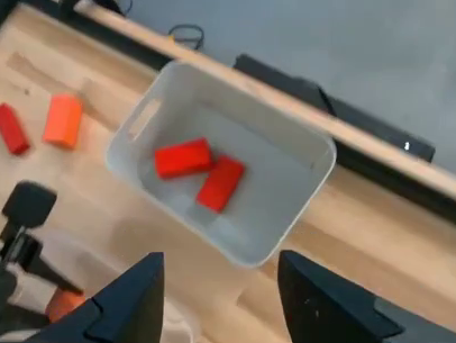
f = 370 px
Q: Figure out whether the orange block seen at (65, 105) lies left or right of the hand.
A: left
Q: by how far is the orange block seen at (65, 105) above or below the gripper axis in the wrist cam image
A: up: 1.1 centimetres
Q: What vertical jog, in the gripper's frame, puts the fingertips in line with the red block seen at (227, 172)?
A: down: 5.4 centimetres
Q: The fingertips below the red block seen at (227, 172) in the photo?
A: yes
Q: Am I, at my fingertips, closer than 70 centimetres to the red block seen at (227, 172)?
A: yes
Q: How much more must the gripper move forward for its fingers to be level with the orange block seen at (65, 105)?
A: 37.8 centimetres
